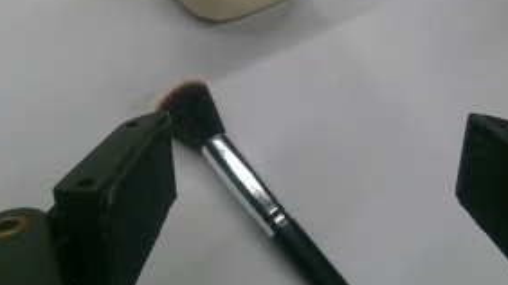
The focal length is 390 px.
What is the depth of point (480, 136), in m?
0.094
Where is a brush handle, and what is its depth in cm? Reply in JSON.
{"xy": [328, 284], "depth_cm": 14.3}
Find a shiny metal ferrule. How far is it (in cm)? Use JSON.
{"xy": [236, 172], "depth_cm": 15.8}
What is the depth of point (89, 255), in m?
0.070
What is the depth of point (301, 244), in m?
0.148
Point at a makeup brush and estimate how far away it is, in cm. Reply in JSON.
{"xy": [188, 100], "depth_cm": 16.7}
